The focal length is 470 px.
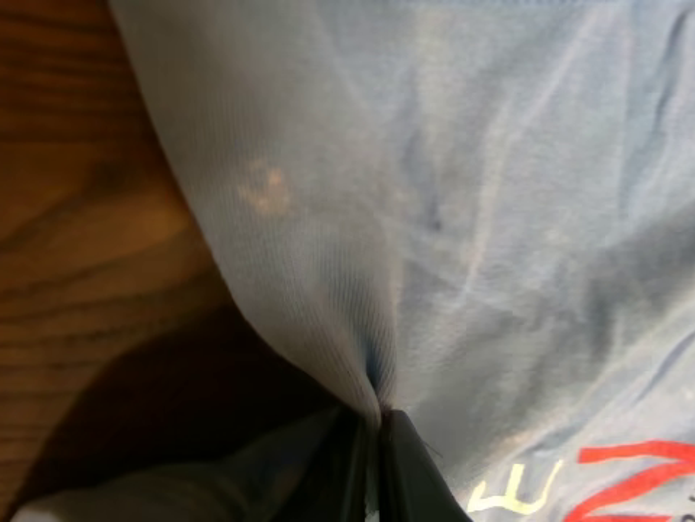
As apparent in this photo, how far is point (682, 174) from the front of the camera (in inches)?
5.26

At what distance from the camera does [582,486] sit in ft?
0.579

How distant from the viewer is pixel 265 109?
10.5 cm

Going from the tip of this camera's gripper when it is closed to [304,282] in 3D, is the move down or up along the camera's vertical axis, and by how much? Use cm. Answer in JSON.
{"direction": "up", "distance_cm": 2.9}

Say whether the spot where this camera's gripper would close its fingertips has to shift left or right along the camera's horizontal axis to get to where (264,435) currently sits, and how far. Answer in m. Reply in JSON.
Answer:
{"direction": "left", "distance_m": 0.028}

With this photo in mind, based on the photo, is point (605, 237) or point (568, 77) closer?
point (568, 77)

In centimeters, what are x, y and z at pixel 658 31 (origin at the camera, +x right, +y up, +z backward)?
(7.9, 5.8, -11.4)

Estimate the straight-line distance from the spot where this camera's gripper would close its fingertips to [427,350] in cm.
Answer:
4.9

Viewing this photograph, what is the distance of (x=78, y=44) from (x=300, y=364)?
8.5cm

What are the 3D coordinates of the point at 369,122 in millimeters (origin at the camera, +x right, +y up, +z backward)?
(5, 33, -112)

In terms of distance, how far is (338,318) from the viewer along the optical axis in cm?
12.3

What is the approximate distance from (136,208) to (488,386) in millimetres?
113

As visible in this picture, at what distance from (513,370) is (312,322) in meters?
0.070

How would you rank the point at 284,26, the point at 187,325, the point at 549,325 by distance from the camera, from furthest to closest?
the point at 549,325, the point at 187,325, the point at 284,26

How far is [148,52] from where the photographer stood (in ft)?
0.317

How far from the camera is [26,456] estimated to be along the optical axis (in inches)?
4.93

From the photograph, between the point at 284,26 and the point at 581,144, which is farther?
the point at 581,144

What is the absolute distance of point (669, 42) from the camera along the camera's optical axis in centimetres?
11.6

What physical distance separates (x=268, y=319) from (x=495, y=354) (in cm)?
7.2

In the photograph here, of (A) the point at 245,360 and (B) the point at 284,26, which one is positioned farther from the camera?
(A) the point at 245,360

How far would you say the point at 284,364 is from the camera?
130mm

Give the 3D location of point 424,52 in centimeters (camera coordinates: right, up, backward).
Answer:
(1.8, 4.8, -10.7)

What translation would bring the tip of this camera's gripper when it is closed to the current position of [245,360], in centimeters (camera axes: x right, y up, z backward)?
(-3.2, 0.8, -3.2)

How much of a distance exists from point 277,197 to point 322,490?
0.069m

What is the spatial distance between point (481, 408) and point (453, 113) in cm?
9.2

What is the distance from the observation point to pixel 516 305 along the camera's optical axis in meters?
0.141

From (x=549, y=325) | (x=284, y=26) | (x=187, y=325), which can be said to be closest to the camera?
(x=284, y=26)
